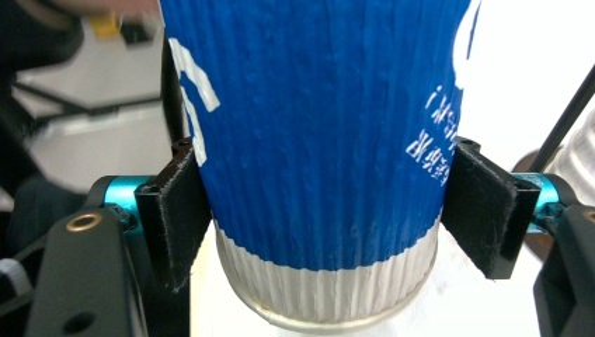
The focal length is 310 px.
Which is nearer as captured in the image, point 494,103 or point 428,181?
point 428,181

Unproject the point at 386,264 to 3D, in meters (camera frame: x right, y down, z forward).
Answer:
(0.022, 0.024, 0.076)

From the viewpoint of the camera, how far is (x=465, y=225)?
0.300 feet

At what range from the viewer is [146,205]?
0.072 meters

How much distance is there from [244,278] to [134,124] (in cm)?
147.1

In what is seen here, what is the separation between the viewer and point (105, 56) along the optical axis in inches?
70.46

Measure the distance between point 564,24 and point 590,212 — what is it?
386 mm

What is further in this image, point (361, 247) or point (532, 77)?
point (532, 77)

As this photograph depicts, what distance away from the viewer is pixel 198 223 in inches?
3.51

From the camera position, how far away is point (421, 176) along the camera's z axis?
67 millimetres

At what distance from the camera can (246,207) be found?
0.233 feet

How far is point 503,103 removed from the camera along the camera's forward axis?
0.255m

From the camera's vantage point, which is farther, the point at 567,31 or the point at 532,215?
the point at 567,31

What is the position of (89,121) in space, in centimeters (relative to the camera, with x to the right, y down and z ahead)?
(-95.0, -21.3, 138.3)

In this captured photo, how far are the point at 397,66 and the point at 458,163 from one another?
5.6 centimetres

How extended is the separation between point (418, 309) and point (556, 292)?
0.322ft

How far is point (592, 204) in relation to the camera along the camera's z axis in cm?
15.0
